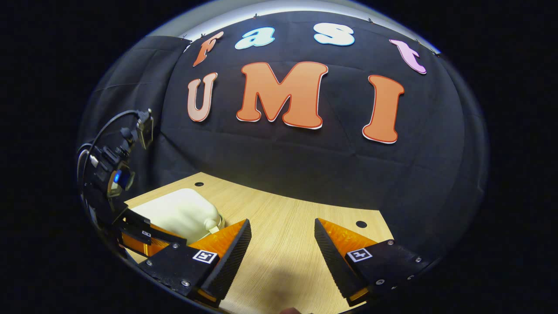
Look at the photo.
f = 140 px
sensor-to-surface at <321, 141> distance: 20 in.
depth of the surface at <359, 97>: 16 in.
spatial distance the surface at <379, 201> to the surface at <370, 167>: 8 in.
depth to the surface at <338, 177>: 21 in.
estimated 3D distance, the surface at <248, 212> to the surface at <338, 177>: 15 in.
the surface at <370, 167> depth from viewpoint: 19 in.
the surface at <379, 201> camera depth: 20 in.
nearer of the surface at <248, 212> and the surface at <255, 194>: The surface at <248, 212>.
